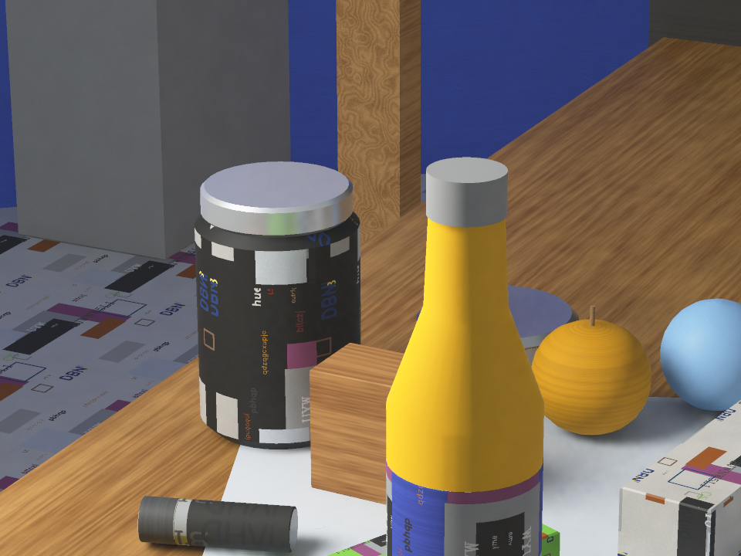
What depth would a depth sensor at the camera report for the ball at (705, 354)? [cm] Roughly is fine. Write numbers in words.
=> One hundred twenty-nine centimetres.
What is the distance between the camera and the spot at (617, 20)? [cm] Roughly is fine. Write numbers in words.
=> Four hundred twenty-nine centimetres.
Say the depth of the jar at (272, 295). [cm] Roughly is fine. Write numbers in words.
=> One hundred twenty-five centimetres.
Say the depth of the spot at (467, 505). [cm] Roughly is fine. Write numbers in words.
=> Ninety-seven centimetres.
